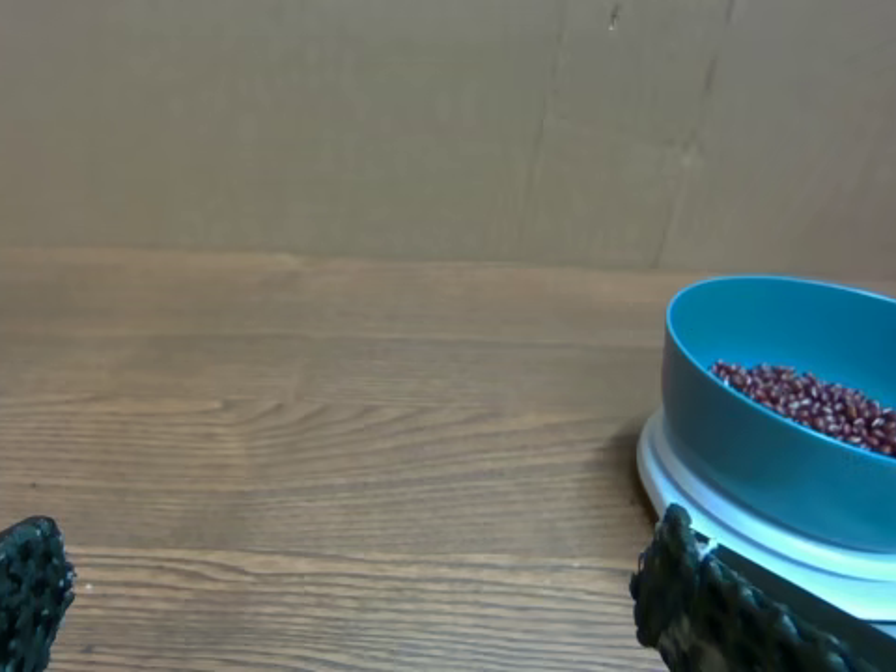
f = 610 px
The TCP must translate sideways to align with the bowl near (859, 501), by 8 in right.
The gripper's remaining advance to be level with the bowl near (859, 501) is 4 in.
